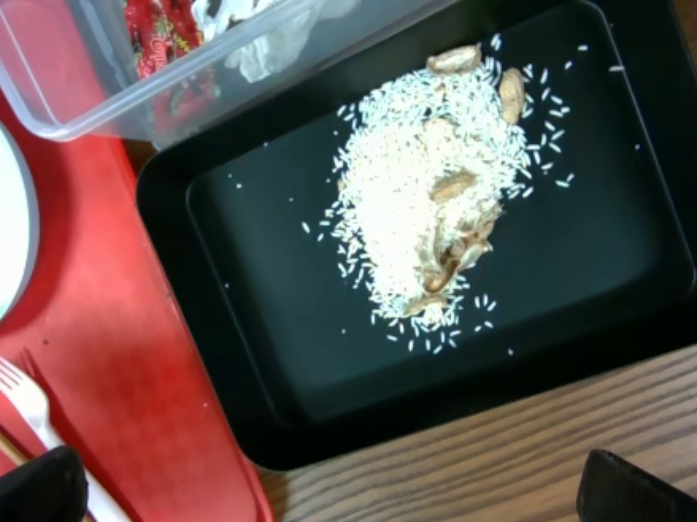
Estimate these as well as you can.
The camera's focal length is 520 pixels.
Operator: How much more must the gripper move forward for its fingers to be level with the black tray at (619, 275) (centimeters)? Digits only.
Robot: 17.8
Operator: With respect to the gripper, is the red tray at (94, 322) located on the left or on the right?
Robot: left
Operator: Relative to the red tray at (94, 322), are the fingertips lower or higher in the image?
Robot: lower
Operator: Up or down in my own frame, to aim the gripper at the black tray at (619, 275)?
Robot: down
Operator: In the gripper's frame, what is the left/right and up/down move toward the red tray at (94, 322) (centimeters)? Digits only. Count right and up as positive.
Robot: [-15.6, -9.0]
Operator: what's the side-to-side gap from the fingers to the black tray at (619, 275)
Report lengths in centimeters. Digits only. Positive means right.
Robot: 15.1
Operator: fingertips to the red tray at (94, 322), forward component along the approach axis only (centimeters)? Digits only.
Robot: 22.1
